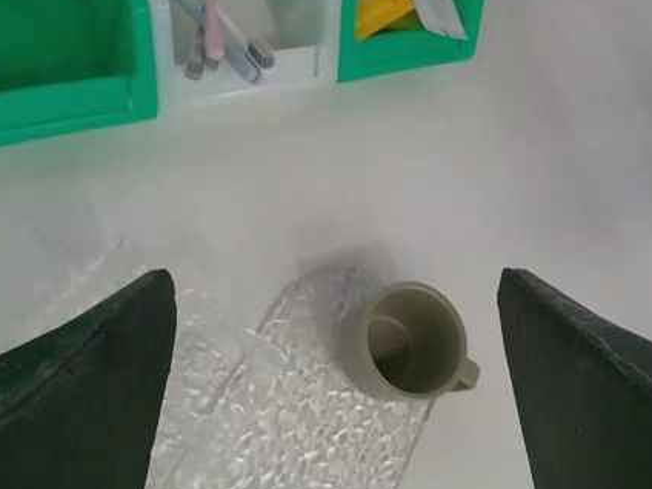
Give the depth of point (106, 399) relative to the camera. about 10.7 cm
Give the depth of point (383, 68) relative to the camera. about 45.0 cm
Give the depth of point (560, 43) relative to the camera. about 56.7 cm
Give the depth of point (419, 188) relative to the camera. about 46.9 cm
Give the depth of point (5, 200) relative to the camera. about 37.0 cm
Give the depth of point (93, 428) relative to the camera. about 10.2 cm
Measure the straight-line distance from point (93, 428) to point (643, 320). about 49.4 cm
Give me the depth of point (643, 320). about 50.6 cm
